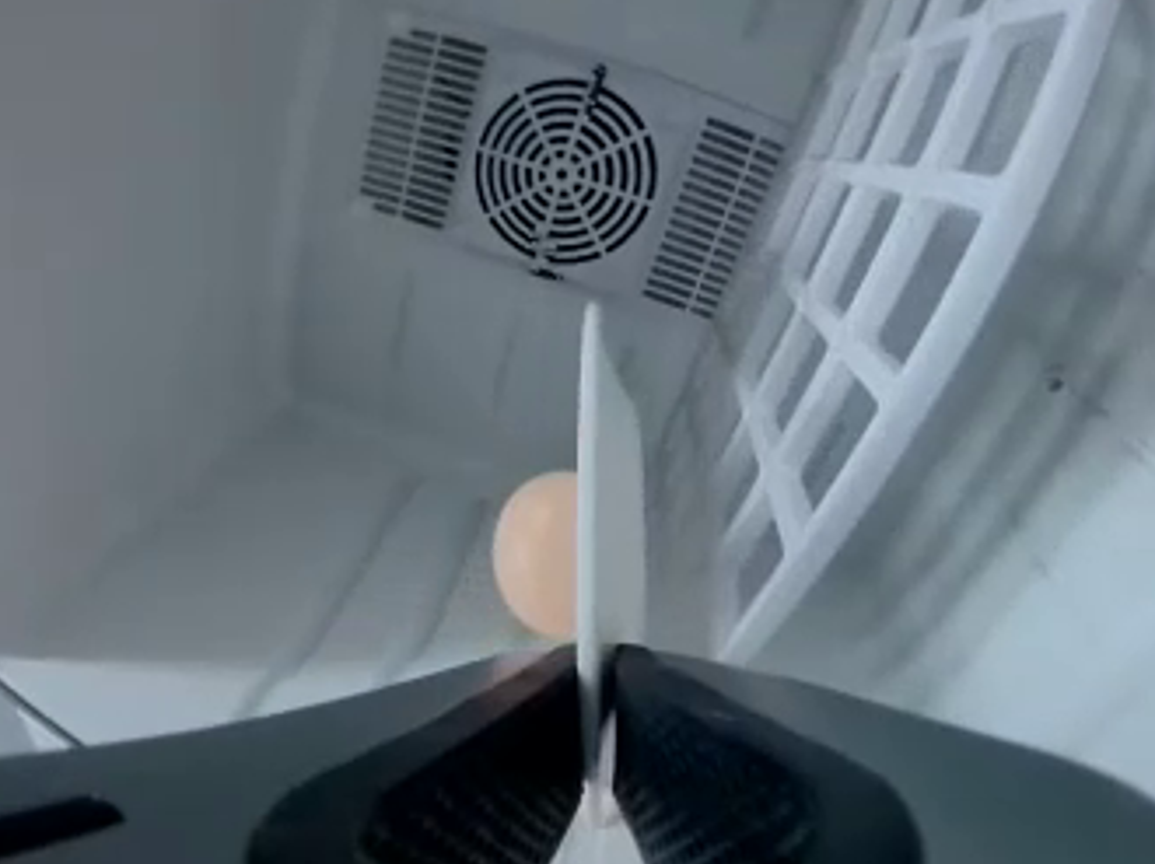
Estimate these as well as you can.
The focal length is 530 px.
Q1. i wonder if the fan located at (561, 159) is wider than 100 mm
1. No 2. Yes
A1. 1

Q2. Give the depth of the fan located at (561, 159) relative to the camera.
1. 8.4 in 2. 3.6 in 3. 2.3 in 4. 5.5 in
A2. 1

